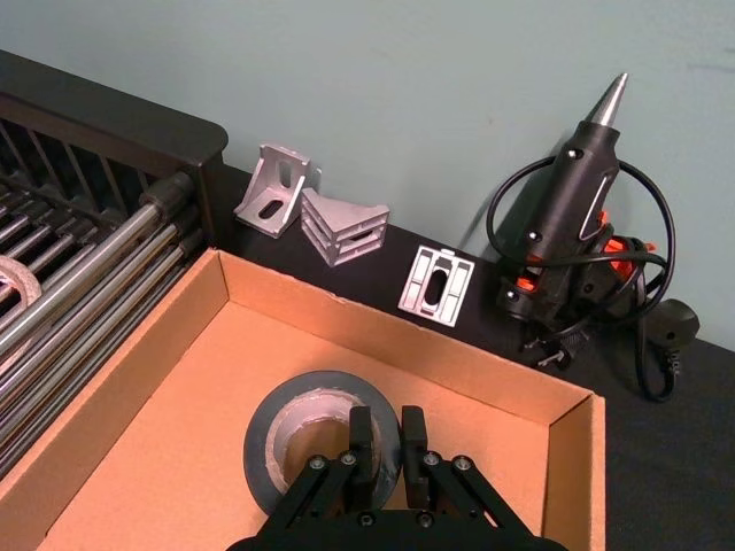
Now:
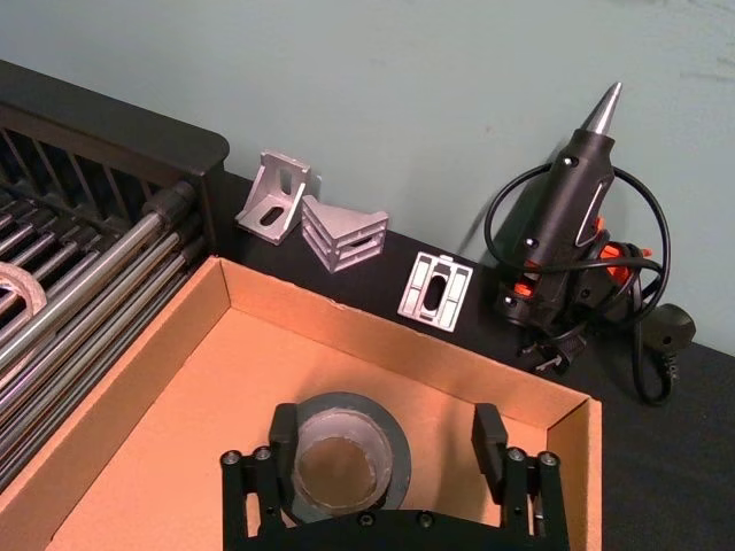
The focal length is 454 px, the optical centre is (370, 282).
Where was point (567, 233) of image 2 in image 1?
[571, 227]
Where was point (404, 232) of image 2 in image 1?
[405, 226]
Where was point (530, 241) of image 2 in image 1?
[532, 235]
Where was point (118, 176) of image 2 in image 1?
[115, 167]
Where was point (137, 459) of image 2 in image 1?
[133, 454]
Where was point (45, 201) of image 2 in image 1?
[41, 193]
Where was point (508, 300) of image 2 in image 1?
[510, 294]
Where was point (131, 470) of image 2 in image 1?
[128, 464]
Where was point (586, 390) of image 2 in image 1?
[589, 386]
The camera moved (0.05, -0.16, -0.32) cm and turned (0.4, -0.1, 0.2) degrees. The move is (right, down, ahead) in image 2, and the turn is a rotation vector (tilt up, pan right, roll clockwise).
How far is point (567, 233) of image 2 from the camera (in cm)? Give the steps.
In image 1: (571, 227)
Lens distortion: small
Corrected for the turn = (571, 227) rotated by (-0.4, 0.1, -0.2) degrees = (572, 229)
Disparity in x = 572 - 567 = 5 px, too small to triangulate
Depth by eye ~ 22.0 cm
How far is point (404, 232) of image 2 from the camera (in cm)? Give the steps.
In image 1: (405, 226)
Lens distortion: small
Corrected for the turn = (405, 226) rotated by (-0.4, 0.1, -0.2) degrees = (406, 229)
Disparity in y = 229 - 232 = -3 px, too small to triangulate
Depth by eye ~ 32.8 cm
